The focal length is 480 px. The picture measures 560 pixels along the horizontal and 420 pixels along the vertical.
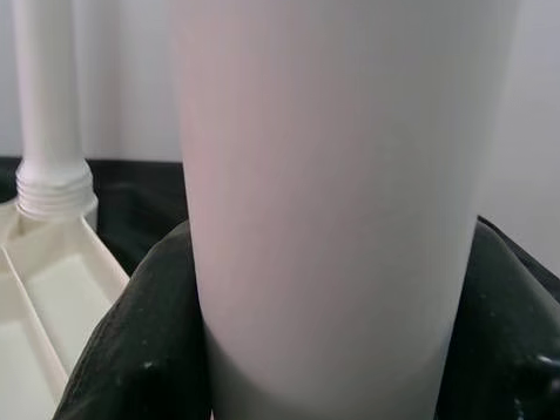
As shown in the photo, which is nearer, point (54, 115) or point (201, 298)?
point (201, 298)

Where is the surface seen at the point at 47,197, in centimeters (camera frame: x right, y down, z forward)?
(-19.4, -1.0, 39.2)

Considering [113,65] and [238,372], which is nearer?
[238,372]

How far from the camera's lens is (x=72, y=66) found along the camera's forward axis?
0.375 meters

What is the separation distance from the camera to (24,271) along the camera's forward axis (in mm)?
376

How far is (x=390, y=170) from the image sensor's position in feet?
0.170

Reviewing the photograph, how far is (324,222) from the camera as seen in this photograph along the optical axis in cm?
5.3

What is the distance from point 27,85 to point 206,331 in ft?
1.217

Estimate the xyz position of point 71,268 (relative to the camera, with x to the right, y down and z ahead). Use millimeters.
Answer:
(-177, 49, 402)

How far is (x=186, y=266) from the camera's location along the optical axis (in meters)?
0.069

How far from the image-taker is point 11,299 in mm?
341

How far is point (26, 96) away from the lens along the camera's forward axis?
0.367m

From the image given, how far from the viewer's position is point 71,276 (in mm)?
395

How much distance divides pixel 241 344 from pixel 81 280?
37.0 centimetres

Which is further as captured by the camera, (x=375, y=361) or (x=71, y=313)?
(x=71, y=313)

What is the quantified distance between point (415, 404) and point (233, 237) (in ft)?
0.108

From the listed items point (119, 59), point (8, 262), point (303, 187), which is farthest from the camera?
point (119, 59)

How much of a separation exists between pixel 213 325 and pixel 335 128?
1.19 inches

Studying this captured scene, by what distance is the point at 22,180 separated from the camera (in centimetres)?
39.3

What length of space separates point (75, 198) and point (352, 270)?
1.301ft

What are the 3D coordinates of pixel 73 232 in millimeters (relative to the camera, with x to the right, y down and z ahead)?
(-178, 20, 407)

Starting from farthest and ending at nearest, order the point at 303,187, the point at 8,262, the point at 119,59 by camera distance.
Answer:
the point at 119,59
the point at 8,262
the point at 303,187

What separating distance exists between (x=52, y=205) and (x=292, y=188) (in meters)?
0.393
